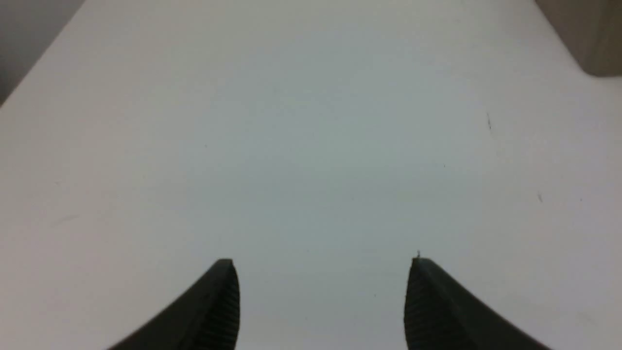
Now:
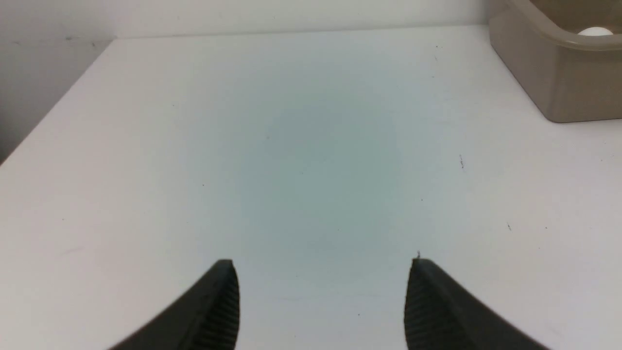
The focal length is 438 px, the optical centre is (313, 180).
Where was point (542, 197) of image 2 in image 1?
[577, 159]
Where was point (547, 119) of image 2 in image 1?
[585, 72]
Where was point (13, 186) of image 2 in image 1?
[4, 135]
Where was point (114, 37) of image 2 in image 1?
out of view
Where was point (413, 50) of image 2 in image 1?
out of view
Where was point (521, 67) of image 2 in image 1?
[559, 11]
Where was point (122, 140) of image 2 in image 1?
[119, 85]
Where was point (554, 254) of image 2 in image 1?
[588, 224]
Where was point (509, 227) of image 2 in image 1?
[540, 192]
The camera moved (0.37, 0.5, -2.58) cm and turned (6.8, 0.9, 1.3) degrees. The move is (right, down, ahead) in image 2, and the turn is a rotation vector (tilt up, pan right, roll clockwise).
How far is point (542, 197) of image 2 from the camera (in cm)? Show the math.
In image 1: (577, 159)
Lens distortion: small
With the camera's turn undone = (577, 159) rotated by (-6.8, -0.9, -1.3) degrees = (568, 205)
Shift in x = 568 - 542 = 26 px
Pixels from centre = 568 - 313 = 255 px
Depth = (focal length * move right - pixels from centre * move ahead) / shift = (438 * 0.37 - 255 * (-2.58)) / 26 = (162.06 - (-657.9)) / 26 = 819.96 / 26 = 31.5 cm
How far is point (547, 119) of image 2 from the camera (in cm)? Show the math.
In image 1: (585, 72)
Lens distortion: small
With the camera's turn undone = (585, 72) rotated by (-6.8, -0.9, -1.3) degrees = (568, 121)
Shift in x = 568 - 547 = 21 px
Pixels from centre = 568 - 313 = 255 px
Depth = (focal length * move right - pixels from centre * move ahead) / shift = (438 * 0.37 - 255 * (-2.58)) / 21 = (162.06 - (-657.9)) / 21 = 819.96 / 21 = 39.0 cm
